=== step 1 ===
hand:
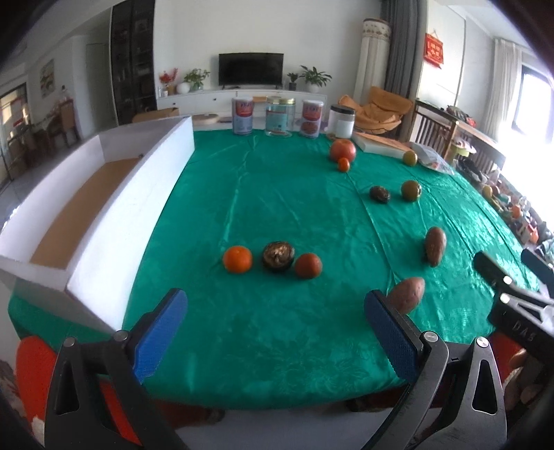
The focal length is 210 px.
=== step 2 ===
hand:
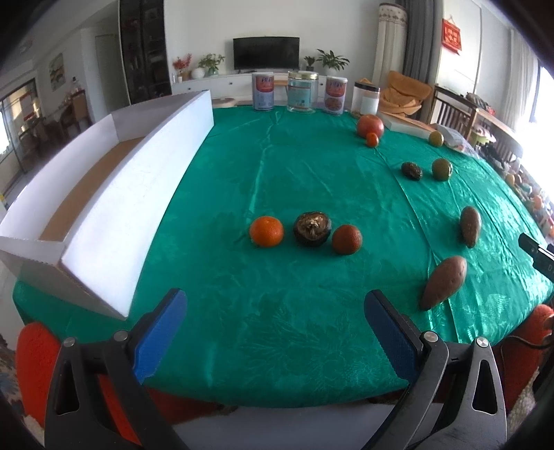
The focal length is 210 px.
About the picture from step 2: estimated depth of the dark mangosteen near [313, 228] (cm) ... 21.4
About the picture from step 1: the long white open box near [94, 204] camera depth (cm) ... 33.0
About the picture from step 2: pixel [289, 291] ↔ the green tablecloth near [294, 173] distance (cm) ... 19.8
